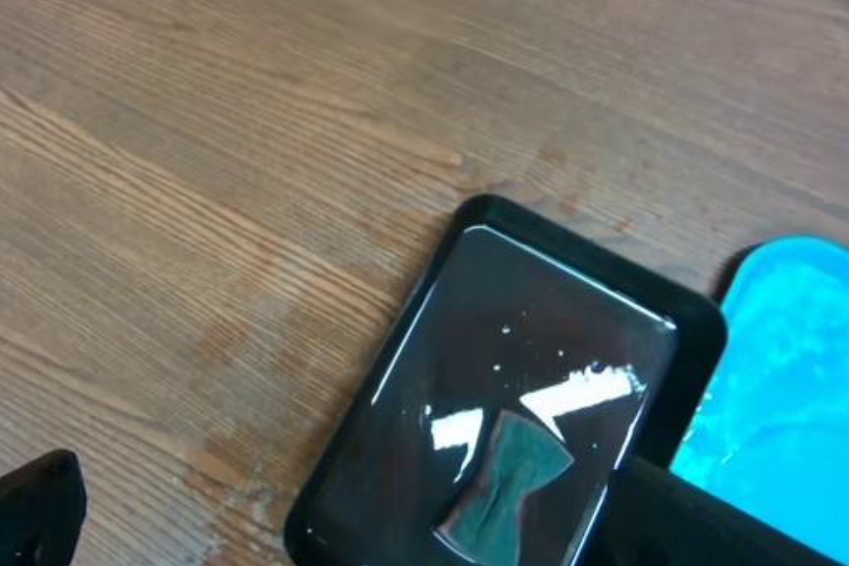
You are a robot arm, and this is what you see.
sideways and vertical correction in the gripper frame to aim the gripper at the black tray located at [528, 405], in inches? The alignment correction needed for the black tray located at [528, 405] in the tool frame is 4.9 inches right and 6.4 inches down.
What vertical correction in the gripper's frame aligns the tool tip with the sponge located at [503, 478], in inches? The gripper's vertical error to the sponge located at [503, 478], expressed in its own frame, is 7.9 inches down.
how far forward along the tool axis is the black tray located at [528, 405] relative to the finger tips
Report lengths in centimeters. The remaining forward travel before the fingers are even with the black tray located at [528, 405] is 22.9 centimeters.
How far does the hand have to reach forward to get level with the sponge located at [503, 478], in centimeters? The sponge located at [503, 478] lies ahead of the gripper tips, along the gripper axis, by 20.0 centimeters.
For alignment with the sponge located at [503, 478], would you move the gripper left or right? The sponge located at [503, 478] is positioned to the gripper's right.
